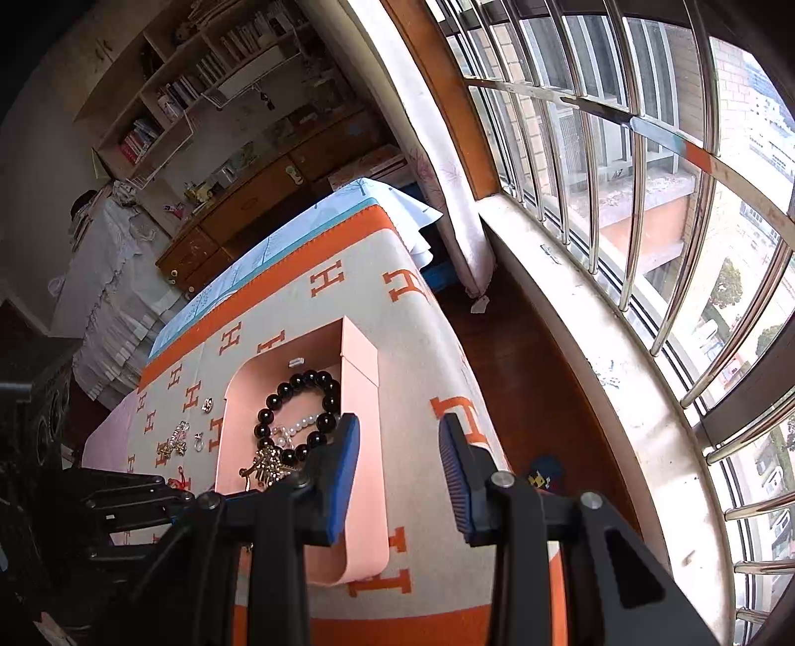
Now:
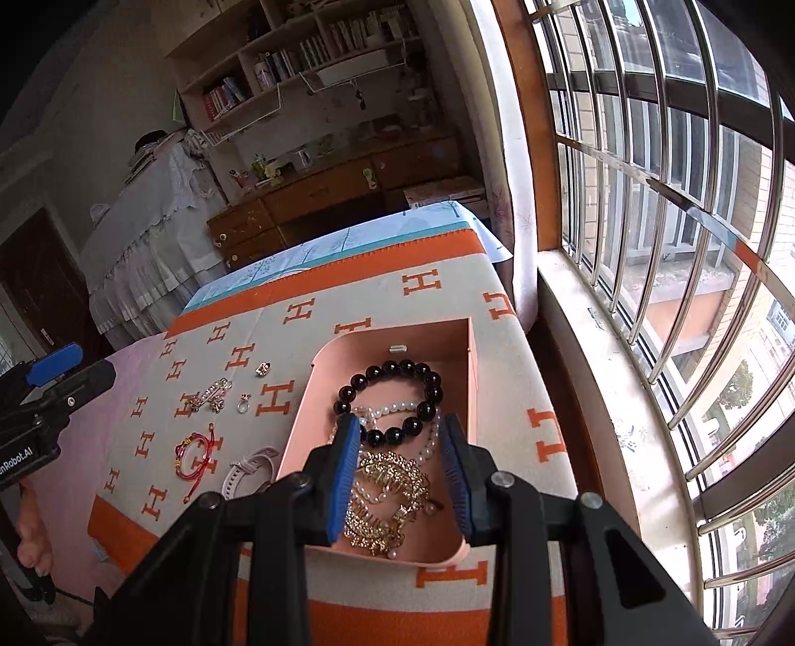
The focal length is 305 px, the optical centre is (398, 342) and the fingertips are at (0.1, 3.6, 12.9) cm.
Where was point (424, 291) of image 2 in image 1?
[329, 288]
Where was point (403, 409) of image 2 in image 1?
[311, 422]
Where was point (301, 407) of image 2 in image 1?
[222, 443]
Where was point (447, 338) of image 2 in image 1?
[330, 342]
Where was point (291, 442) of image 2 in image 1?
[218, 476]
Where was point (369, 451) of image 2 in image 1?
[288, 470]
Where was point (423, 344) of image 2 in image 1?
[316, 352]
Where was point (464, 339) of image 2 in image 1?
[339, 342]
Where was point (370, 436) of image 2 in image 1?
[283, 456]
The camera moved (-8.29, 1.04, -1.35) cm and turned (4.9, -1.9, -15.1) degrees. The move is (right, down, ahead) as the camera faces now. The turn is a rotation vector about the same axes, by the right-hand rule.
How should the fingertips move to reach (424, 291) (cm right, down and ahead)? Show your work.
In image 1: (329, 288)
Lens distortion: small
With the camera's turn undone = (329, 288) rotated by (-4.9, 1.9, 15.1) degrees = (353, 300)
Shift in x = 353 - 424 = -71 px
Pixels from centre = 353 - 398 = -45 px
Depth = (focal length · move right - pixels from centre · move ahead) / shift = (305 · (-8.29) - (-45) · (-1.35)) / (-71) = (-2528.45 - 60.75) / (-71) = -2589.2 / (-71) = 36.5 cm
Right of the camera = (x - centre x) · depth / focal length = (424 - 398) · 36.5 / 305 = 3.1 cm
Down from the camera = (y - centre y) · depth / focal length = (291 - 342) · 36.5 / 305 = -6.1 cm
Offset = (right, down, depth) - fingertips = (3.1, -6.1, 36.5) - (0.1, 3.6, 12.9) = (3.0, -9.7, 23.6) cm
Between the fingers? no
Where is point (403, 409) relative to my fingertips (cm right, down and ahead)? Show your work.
In image 1: (311, 422)
Lens distortion: small
With the camera's turn undone = (311, 422) rotated by (-4.9, 1.9, 15.1) degrees = (298, 425)
Shift in x = 298 - 403 = -105 px
Pixels from centre = 298 - 398 = -100 px
Depth = (focal length · move right - pixels from centre · move ahead) / shift = (305 · (-8.29) - (-100) · (-1.35)) / (-105) = (-2528.45 - 135) / (-105) = -2663.45 / (-105) = 25.4 cm
Right of the camera = (x - centre x) · depth / focal length = (403 - 398) · 25.4 / 305 = 0.4 cm
Down from the camera = (y - centre y) · depth / focal length = (409 - 342) · 25.4 / 305 = 5.6 cm
Offset = (right, down, depth) - fingertips = (0.4, 5.6, 25.4) - (0.1, 3.6, 12.9) = (0.3, 2.0, 12.5) cm
Between the fingers? no
